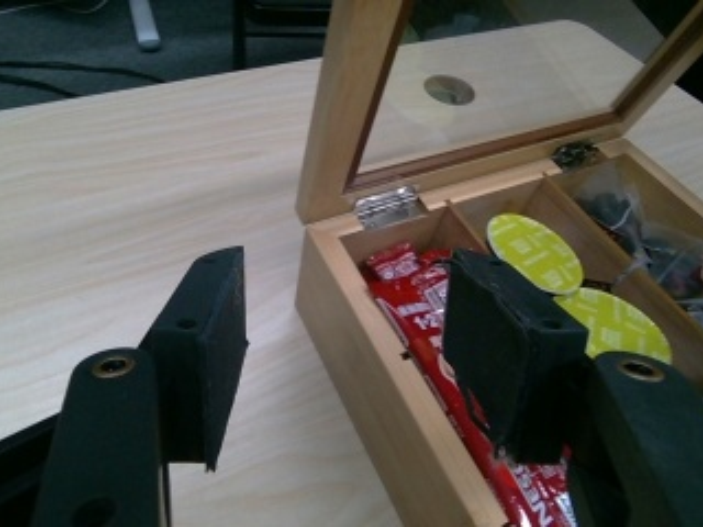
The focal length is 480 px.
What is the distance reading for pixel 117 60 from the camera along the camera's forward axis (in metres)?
1.481

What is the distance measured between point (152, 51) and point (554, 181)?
5.297ft

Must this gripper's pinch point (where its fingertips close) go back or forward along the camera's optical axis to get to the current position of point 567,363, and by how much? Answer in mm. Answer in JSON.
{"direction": "back", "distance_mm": 38}

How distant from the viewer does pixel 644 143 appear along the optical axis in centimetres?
45.8

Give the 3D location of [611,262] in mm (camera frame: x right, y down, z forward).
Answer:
(137, -1, 265)

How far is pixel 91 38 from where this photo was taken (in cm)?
153.0

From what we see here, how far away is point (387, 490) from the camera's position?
235mm

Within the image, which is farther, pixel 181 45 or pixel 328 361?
pixel 181 45

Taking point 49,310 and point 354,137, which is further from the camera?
point 49,310

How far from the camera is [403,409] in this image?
193 millimetres

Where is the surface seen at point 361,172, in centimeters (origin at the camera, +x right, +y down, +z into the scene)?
(0.4, -4.4, 23.2)

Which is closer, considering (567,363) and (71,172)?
(567,363)

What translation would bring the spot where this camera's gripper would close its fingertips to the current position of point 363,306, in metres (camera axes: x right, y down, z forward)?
(0.006, 0.011, 0.099)

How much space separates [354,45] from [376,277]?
123mm

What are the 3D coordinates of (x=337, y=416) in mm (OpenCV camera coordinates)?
(-8, 82, 257)

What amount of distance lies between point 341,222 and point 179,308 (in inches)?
6.64

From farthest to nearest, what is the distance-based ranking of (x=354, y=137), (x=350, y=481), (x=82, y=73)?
(x=82, y=73) → (x=350, y=481) → (x=354, y=137)

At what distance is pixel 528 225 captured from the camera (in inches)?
10.42

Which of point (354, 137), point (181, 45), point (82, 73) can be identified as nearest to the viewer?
point (354, 137)

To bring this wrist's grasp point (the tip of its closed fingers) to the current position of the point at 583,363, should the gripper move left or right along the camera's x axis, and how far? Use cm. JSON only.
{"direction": "right", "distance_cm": 3.6}

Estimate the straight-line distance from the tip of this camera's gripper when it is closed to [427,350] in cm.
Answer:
9.8

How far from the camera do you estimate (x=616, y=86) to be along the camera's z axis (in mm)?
285

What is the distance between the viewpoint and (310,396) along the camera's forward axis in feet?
0.856

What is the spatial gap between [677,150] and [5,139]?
0.570 meters

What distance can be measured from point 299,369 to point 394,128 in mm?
140

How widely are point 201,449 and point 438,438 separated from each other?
12.8 centimetres

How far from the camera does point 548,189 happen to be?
11.36 inches
